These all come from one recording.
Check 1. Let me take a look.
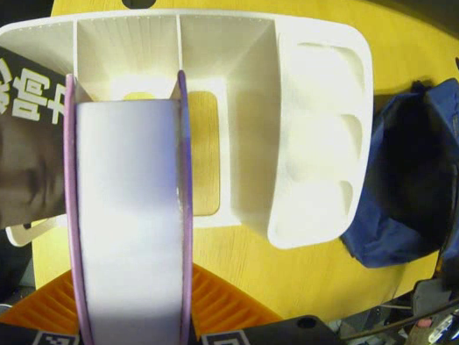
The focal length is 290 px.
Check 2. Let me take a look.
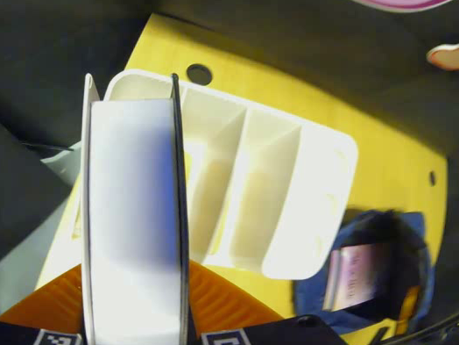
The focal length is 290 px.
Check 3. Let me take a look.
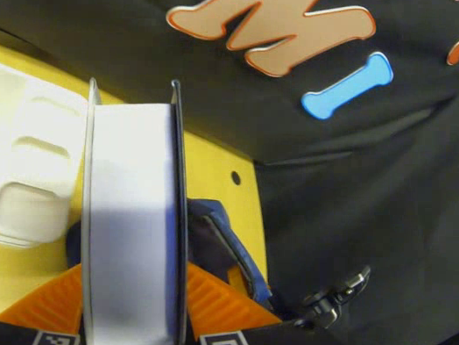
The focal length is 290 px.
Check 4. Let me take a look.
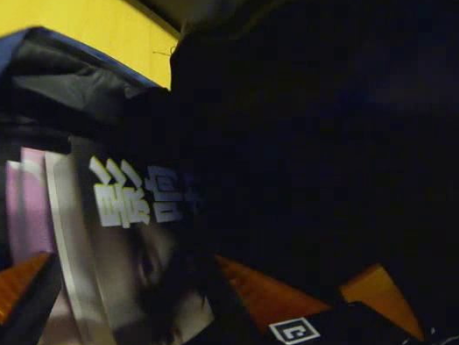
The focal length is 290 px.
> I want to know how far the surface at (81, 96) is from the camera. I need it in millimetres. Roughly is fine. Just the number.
185
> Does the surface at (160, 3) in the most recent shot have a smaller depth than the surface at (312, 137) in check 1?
No
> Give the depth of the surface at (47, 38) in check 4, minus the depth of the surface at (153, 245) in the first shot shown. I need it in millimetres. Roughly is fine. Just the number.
49
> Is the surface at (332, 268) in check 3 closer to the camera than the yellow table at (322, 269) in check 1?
No
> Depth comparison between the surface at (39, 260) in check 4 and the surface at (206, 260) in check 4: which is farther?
surface at (206, 260) in check 4
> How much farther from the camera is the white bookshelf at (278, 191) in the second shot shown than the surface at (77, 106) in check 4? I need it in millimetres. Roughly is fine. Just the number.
200
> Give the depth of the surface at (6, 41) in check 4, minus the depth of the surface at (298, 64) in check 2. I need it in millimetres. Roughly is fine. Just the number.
-412
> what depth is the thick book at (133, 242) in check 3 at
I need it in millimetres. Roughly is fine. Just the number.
102
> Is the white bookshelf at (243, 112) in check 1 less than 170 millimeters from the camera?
No
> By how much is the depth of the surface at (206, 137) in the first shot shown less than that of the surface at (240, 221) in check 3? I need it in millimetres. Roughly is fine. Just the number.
499
